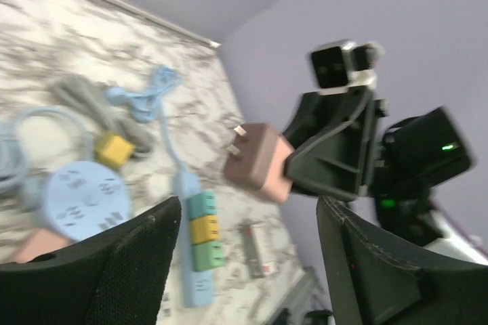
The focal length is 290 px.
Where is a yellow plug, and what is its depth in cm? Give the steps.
Position in the image: (113, 149)
Edge pixels: (99, 142), (126, 160)
Size in the image = sqrt((126 - 99)^2 + (160 - 142)^2) = 32 px
Physical size: about 4.4 cm
Depth = focal length * physical size / size in the image = 290 * 4.4 / 32 = 39.9 cm
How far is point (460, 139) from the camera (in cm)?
29.0
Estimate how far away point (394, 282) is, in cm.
6.6
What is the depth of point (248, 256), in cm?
64.0
